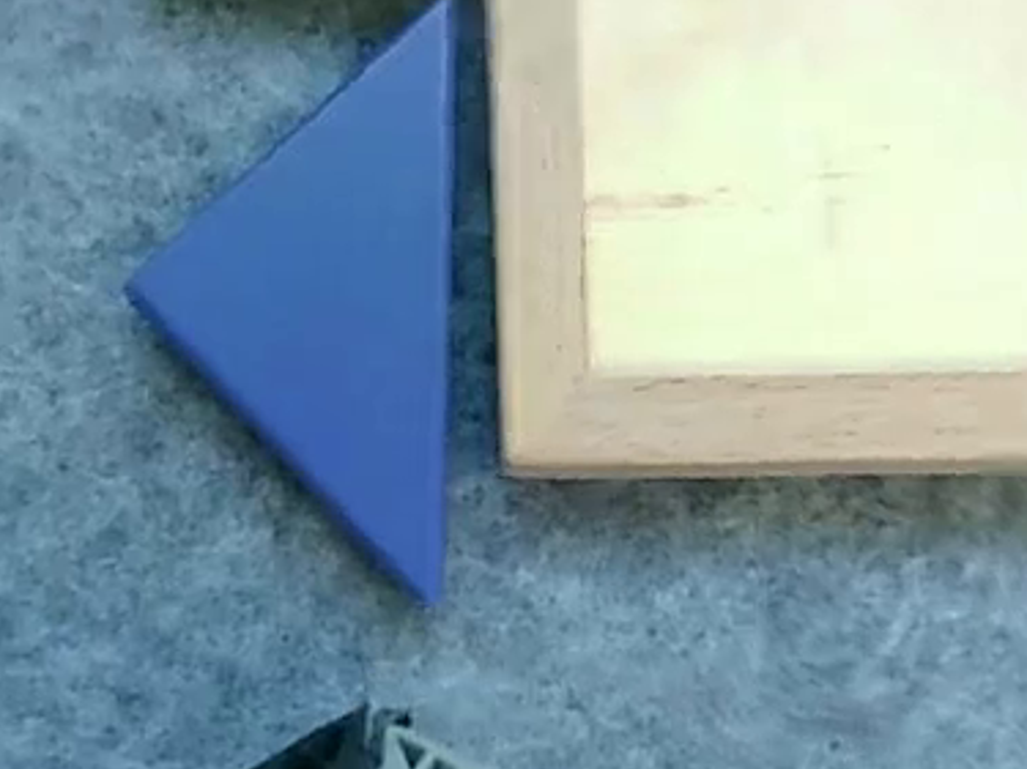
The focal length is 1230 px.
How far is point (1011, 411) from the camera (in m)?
0.129
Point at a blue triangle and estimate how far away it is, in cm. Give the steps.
Pixel: (302, 291)
Endpoints: (129, 293), (447, 299)
Size in the image = √((447 − 129)² + (299 − 293)²) = 318 px
Physical size ≈ 3.3 cm
Distance = focal length × physical size / size in the image = 1230 × 3.3 / 318 = 12.8 cm
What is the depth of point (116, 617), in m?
0.134
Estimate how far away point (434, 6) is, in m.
0.131
